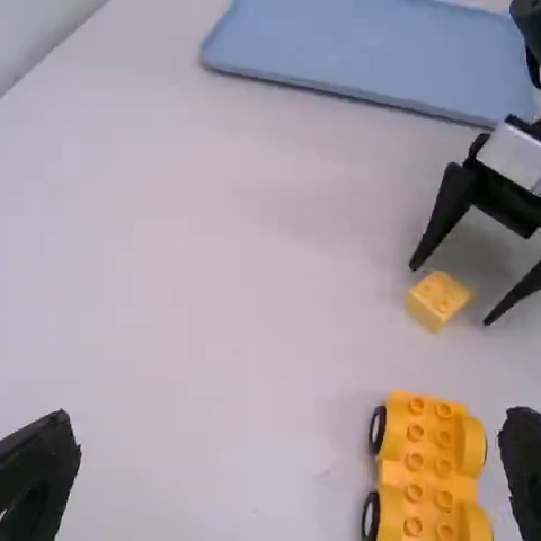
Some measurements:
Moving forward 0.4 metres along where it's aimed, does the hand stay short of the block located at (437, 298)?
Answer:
No
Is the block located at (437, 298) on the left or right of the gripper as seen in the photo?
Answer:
Right
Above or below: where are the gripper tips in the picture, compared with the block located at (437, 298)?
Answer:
Below
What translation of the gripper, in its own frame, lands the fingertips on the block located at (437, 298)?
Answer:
Right 0.105 metres; down 0.078 metres; forward 0.201 metres
